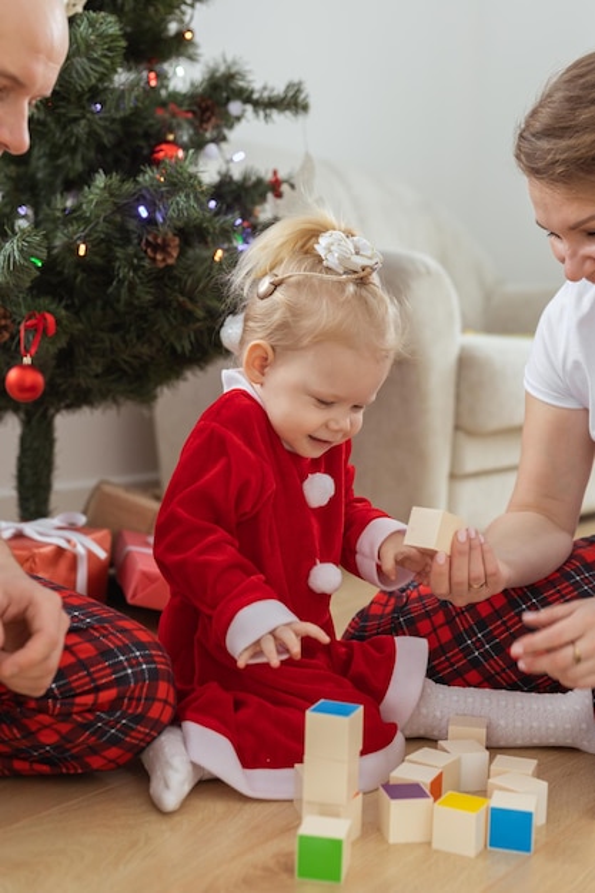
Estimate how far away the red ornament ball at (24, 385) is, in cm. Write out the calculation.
Edges: (4, 384), (45, 384)
Physical size ≈ 5.8 cm
Size in the image = 45 - 4 = 41 px
Focal length ≈ 1190 px
Depth = focal length · physical size / size in the image = 1190 · 5.8 / 41 = 168.3 cm
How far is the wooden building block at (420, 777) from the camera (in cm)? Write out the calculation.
Edges: (391, 772), (442, 793)
Physical size ≈ 6.0 cm
Size in the image = √((442 - 391)² + (793 - 772)²) = 55 px
Depth = focal length · physical size / size in the image = 1190 · 6.0 / 55 = 129.8 cm
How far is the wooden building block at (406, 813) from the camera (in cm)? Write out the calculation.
Edges: (405, 782), (405, 844)
Physical size ≈ 6.4 cm
Size in the image = 844 - 782 = 62 px
Depth = focal length · physical size / size in the image = 1190 · 6.4 / 62 = 122.8 cm
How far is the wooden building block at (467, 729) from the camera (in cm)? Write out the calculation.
Edges: (447, 731), (487, 731)
Physical size ≈ 4.9 cm
Size in the image = 487 - 447 = 40 px
Depth = focal length · physical size / size in the image = 1190 · 4.9 / 40 = 145.8 cm
